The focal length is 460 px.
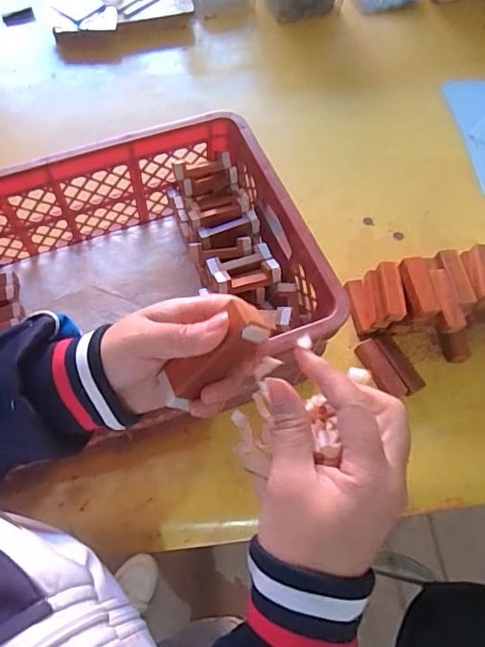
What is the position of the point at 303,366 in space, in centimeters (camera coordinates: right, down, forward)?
(2.9, 1.9, 26.2)

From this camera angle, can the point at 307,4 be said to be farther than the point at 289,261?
Yes

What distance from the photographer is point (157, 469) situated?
1.857ft

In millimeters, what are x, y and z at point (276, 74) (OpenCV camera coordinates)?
(59, -512, 886)

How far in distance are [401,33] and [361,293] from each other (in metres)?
0.617

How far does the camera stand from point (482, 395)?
0.644 m

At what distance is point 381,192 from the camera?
0.744 metres

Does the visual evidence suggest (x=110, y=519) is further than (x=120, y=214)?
No

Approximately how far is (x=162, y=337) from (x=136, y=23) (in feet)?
2.802

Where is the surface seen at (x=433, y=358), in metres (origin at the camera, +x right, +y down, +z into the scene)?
(0.241, 0.034, 0.658)

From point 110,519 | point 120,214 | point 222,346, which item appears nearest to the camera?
point 222,346

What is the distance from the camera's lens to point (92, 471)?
0.558 m

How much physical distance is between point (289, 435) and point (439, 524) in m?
1.149

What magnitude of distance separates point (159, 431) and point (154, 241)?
10.77 inches

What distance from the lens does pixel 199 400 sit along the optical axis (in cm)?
29.4

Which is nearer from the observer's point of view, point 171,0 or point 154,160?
point 154,160

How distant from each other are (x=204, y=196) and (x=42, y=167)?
0.217 m

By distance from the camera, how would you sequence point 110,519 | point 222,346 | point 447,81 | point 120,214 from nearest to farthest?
point 222,346 < point 110,519 < point 120,214 < point 447,81

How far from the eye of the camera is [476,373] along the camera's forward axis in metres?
0.654

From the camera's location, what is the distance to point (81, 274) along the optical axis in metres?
0.635

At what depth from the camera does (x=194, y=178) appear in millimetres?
608

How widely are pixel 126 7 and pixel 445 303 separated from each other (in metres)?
0.796

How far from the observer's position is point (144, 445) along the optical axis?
57.7 cm
